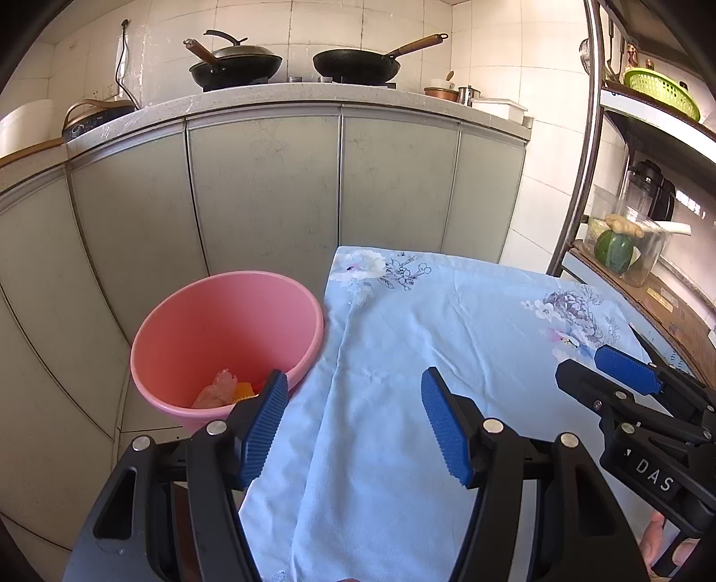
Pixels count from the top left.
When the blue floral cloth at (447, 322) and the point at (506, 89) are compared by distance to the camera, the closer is the blue floral cloth at (447, 322).
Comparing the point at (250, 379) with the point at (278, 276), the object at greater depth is the point at (250, 379).
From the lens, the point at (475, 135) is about 73.5 cm away.
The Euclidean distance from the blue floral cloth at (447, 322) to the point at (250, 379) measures 32.1 cm.
